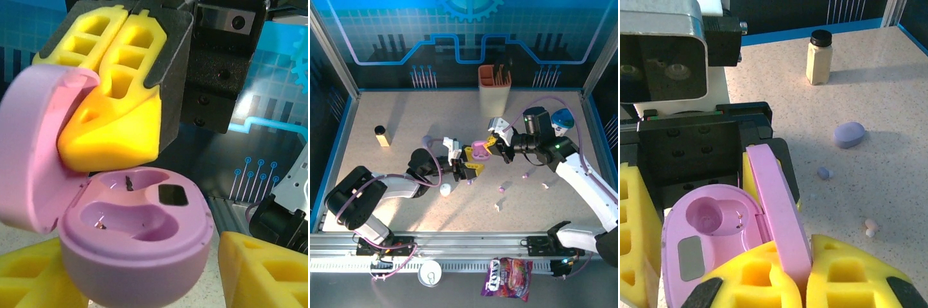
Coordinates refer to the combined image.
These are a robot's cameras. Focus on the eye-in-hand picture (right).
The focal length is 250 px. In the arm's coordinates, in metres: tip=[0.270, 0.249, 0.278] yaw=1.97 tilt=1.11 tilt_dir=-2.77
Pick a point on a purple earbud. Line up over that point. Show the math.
Purple earbud: pixel (823, 173)
Where the gripper would land: (803, 249)
Offset right in the picture ≈ 0.050 m
Offset up in the picture ≈ 0.201 m
Picture right, in the arm's axes = (cos(yaw), sin(yaw)) = (cos(1.97), sin(1.97)) = (-0.389, 0.921)
Picture up, in the arm's axes = (-sin(yaw), cos(yaw)) = (-0.921, -0.389)
Move = offset right · picture right + offset up · picture up = 0.050 · (-0.389, 0.921) + 0.201 · (-0.921, -0.389) = (-0.205, -0.032) m
Goal = tip + move = (0.270, 0.249) + (-0.205, -0.032) = (0.065, 0.217) m
Length of the move = √((-0.205)² + (-0.032)²) = 0.207 m
Lined up to begin with (within 0.02 m)? 0.207 ≥ 0.02, so no
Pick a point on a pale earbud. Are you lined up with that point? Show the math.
Pale earbud: pixel (871, 227)
Where the gripper would land: (803, 249)
Offset right in the picture ≈ 0.116 m
Offset up in the picture ≈ 0.110 m
Picture right, in the arm's axes = (cos(yaw), sin(yaw)) = (cos(1.97), sin(1.97)) = (-0.389, 0.921)
Picture up, in the arm's axes = (-sin(yaw), cos(yaw)) = (-0.921, -0.389)
Move = offset right · picture right + offset up · picture up = 0.116 · (-0.389, 0.921) + 0.110 · (-0.921, -0.389) = (-0.146, 0.064) m
Goal = tip + move = (0.270, 0.249) + (-0.146, 0.064) = (0.124, 0.313) m
Length of the move = √((-0.146)² + 0.064²) = 0.159 m
Lined up (within 0.02 m)? 0.159 ≥ 0.02, so no
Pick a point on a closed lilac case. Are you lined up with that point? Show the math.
Closed lilac case: pixel (849, 134)
Where the gripper would land: (803, 249)
Offset right in the picture ≈ 0.098 m
Offset up in the picture ≈ 0.274 m
Picture right, in the arm's axes = (cos(yaw), sin(yaw)) = (cos(1.97), sin(1.97)) = (-0.389, 0.921)
Picture up, in the arm's axes = (-sin(yaw), cos(yaw)) = (-0.921, -0.389)
Move = offset right · picture right + offset up · picture up = 0.098 · (-0.389, 0.921) + 0.274 · (-0.921, -0.389) = (-0.290, -0.016) m
Goal = tip + move = (0.270, 0.249) + (-0.290, -0.016) = (-0.020, 0.233) m
Length of the move = √((-0.290)² + (-0.016)²) = 0.290 m
Lined up (within 0.02 m)? 0.290 ≥ 0.02, so no
